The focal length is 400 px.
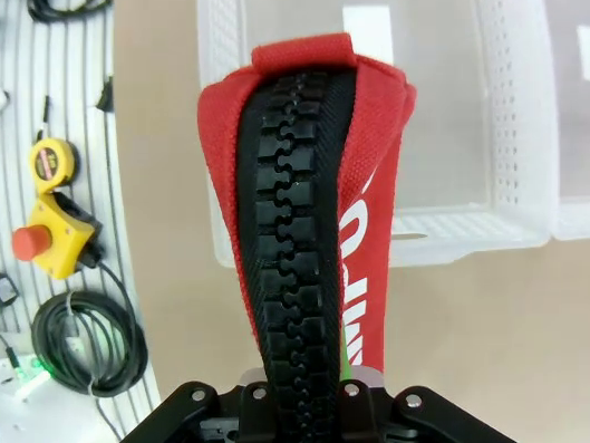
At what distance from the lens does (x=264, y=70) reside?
104mm

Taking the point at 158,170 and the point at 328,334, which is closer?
the point at 328,334

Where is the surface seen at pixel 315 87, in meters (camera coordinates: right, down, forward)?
(0.004, -0.031, 0.090)

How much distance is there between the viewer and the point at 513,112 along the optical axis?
0.247m

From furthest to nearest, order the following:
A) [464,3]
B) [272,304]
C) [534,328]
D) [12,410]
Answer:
1. [12,410]
2. [534,328]
3. [464,3]
4. [272,304]

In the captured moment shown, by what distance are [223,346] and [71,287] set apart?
0.274 meters

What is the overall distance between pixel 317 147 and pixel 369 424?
0.064m

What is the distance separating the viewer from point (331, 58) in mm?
99

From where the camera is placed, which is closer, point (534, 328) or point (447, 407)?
point (447, 407)

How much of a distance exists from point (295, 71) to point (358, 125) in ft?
0.082

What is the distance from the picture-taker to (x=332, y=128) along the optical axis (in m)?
0.086

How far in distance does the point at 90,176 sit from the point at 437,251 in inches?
16.38

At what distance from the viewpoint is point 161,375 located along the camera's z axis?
34.1cm

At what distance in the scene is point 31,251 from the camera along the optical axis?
1.222 feet

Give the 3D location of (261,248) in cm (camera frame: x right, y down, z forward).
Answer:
(-0.7, 0.5, 8.2)

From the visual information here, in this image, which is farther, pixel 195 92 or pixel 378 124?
pixel 195 92

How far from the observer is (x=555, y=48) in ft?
0.878

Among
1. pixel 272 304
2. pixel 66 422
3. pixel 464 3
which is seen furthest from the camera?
pixel 66 422

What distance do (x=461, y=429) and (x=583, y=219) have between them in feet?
0.759

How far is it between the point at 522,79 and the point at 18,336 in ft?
2.204

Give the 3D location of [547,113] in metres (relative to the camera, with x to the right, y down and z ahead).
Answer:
(0.156, -0.069, 0.212)

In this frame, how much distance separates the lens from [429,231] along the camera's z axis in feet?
0.835

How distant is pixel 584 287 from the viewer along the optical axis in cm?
30.0
